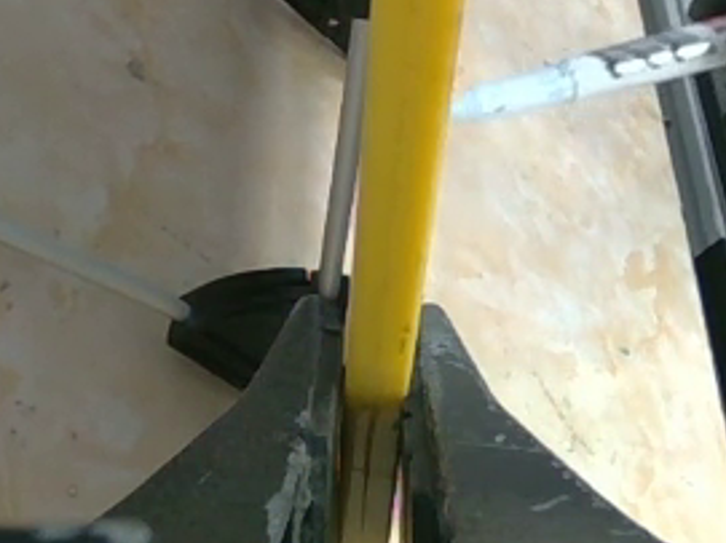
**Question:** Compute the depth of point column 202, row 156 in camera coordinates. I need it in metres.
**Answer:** 0.314 metres

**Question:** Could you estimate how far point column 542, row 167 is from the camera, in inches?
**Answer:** 17.9 inches

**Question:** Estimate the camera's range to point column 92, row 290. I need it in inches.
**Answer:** 10.4 inches

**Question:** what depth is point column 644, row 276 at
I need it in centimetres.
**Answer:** 46.2 centimetres

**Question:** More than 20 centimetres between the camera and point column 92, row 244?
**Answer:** yes

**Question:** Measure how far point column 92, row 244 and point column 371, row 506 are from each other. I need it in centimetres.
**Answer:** 16.5 centimetres

